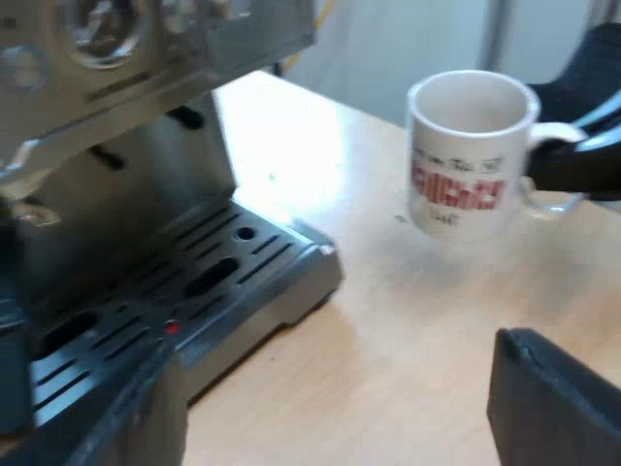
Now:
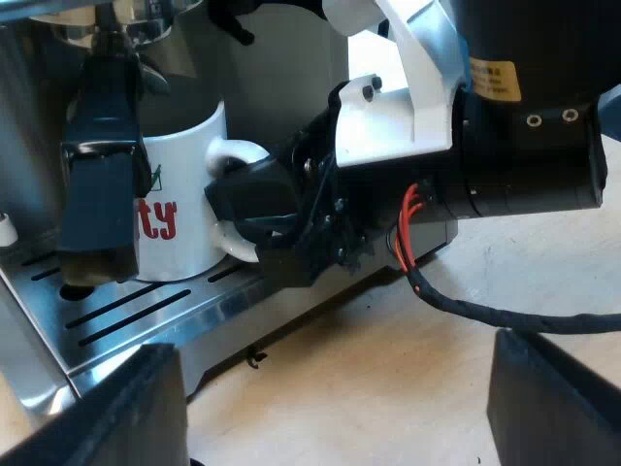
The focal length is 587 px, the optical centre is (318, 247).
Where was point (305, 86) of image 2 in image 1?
[190, 167]
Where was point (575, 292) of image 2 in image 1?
[448, 316]
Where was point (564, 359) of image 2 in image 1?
on the gripper
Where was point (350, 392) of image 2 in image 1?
[260, 445]
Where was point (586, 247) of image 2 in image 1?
[457, 271]
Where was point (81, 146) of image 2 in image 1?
out of view
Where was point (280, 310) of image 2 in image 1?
[188, 385]
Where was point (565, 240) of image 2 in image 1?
[439, 267]
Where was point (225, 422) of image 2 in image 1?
out of view
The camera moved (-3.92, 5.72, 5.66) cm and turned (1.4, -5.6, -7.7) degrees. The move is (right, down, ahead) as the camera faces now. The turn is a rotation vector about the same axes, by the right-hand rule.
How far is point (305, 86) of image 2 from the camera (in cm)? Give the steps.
Match in image 1: (190, 167)
Lens distortion: small
Without the rotation = (190, 167) rotated by (-1.4, 5.6, 7.7) degrees = (260, 170)
Shift in y = 170 − 86 = 84 px
Pixels from centre = 170 − 247 = -77 px
Depth = (focal length × move down − pixels from centre × move ahead) ÷ shift = (587 × 5.72 − (-77) × 5.66) ÷ 84 = (3357.64 − (-435.82)) ÷ 84 = 3793.46 ÷ 84 = 45.2 cm
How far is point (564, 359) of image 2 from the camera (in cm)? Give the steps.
Match in image 1: it moves with the camera, so can't triangulate
Depth by eye ≈ 9.9 cm
